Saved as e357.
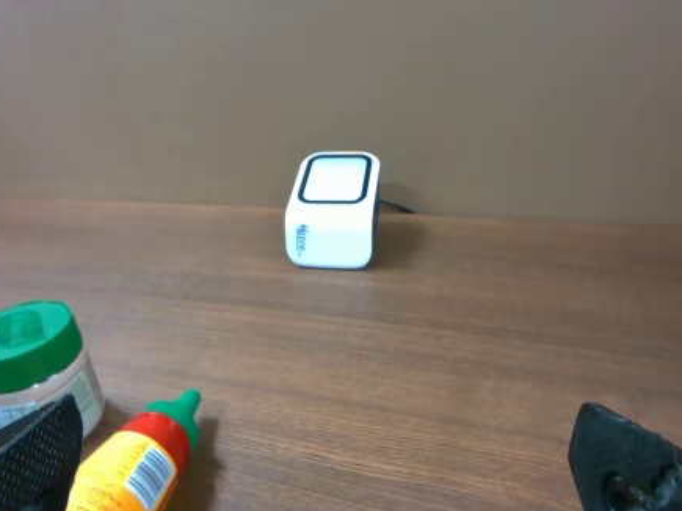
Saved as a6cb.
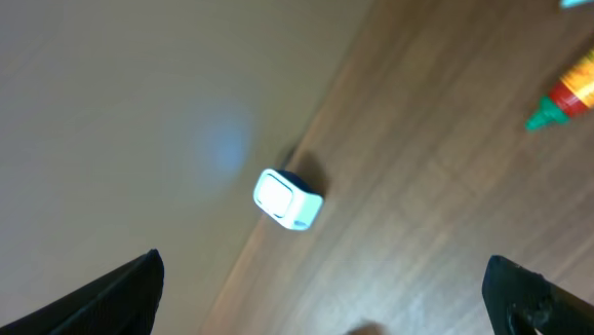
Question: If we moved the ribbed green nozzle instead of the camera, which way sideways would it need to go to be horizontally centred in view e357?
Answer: right

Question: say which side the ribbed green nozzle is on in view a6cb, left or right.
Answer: right

